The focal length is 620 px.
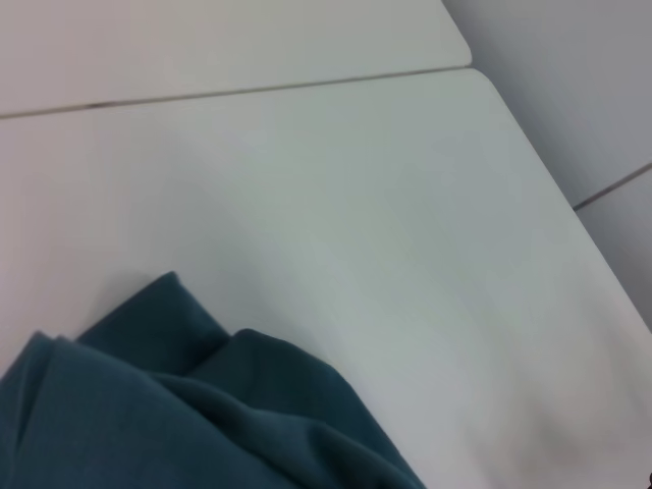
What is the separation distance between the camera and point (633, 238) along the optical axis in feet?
2.22

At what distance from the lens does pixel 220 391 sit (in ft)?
1.03

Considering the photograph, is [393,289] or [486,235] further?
[486,235]

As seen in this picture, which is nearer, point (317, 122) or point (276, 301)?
point (276, 301)

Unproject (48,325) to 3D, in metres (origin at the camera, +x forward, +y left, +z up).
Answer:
(0.314, 0.136, -0.038)

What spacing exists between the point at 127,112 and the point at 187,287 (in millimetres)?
123

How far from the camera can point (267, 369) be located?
13.76 inches

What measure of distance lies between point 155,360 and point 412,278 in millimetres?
222

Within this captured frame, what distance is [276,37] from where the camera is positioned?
1.706 feet

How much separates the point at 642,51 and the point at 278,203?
424 mm

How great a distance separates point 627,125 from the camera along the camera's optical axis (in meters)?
0.65

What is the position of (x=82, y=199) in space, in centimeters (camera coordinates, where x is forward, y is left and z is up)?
(35.5, 13.5, 2.8)

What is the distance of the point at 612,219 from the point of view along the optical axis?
68.5 centimetres

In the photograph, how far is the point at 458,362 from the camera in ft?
1.54

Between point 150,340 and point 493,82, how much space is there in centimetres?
53.8

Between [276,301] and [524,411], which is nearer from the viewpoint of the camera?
[276,301]

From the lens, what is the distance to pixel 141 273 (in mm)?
355

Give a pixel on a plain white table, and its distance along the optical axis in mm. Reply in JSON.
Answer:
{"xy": [335, 205], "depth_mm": 470}
